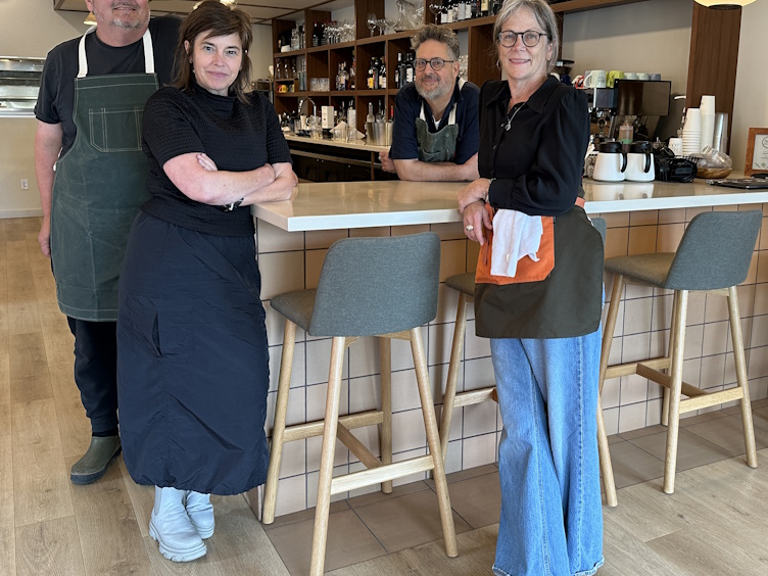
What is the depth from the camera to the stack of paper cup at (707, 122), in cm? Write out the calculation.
Edge pixels: (707, 95), (706, 147)
True size parallel to the image plane ≈ 23.6 cm
Size in the image = √((707 − 706)² + (147 − 95)²) = 52 px
Focal length ≈ 760 px
Depth = focal length × true size ÷ size in the image = 760 × 23.6 ÷ 52 = 344.9 cm
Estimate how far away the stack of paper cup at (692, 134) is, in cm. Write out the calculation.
Edge pixels: (692, 108), (690, 155)
True size parallel to the image plane ≈ 21.2 cm
Size in the image = √((692 − 690)² + (155 − 108)²) = 47 px
Depth = focal length × true size ÷ size in the image = 760 × 21.2 ÷ 47 = 342.8 cm
